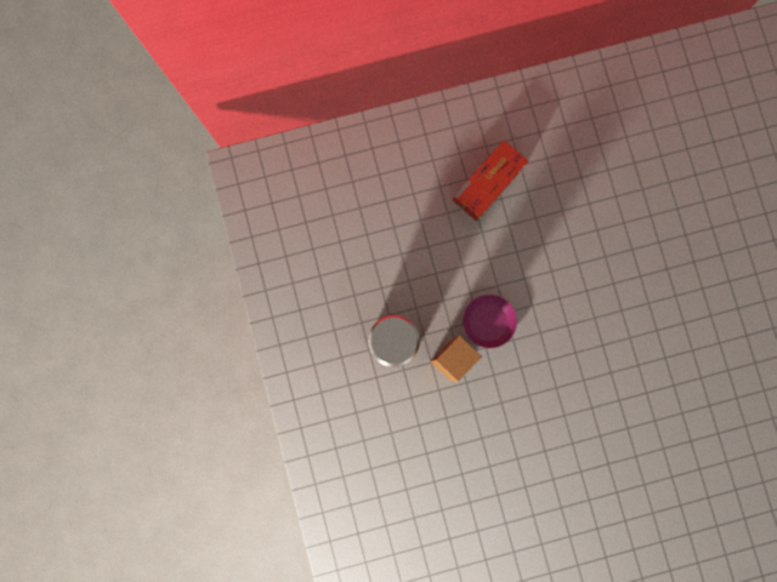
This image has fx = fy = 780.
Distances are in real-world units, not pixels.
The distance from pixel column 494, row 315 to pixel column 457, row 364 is 17.3 cm.
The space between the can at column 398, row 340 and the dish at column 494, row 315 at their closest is 7.3 cm.
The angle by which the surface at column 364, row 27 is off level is 90°.
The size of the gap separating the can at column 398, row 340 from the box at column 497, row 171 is 19.6 cm.
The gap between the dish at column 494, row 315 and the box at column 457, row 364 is 1.7 cm.
